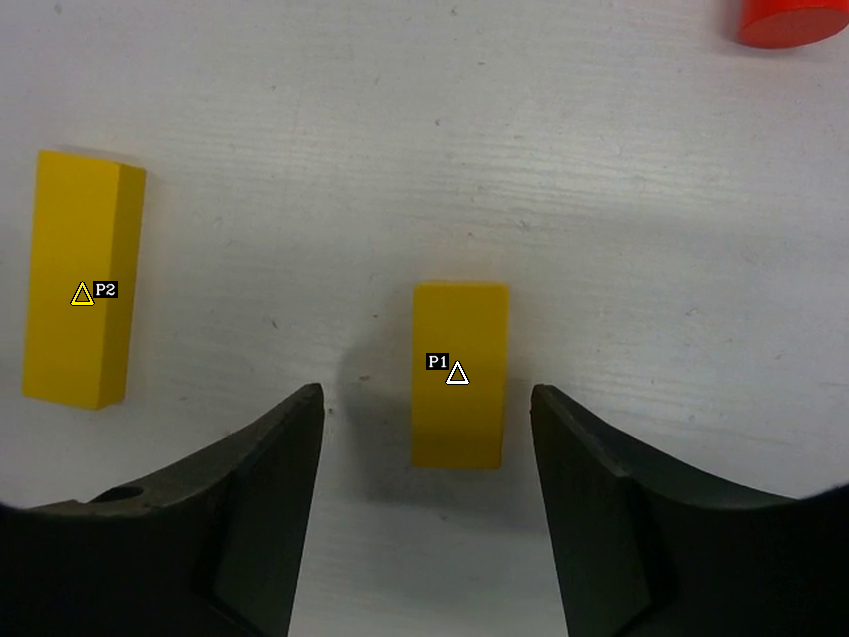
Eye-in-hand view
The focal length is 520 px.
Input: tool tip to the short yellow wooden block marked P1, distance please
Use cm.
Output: Roughly 1.7 centimetres
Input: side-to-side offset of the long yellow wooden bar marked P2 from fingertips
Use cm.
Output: Left 10.1 centimetres
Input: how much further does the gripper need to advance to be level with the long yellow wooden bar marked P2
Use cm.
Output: Roughly 2.1 centimetres
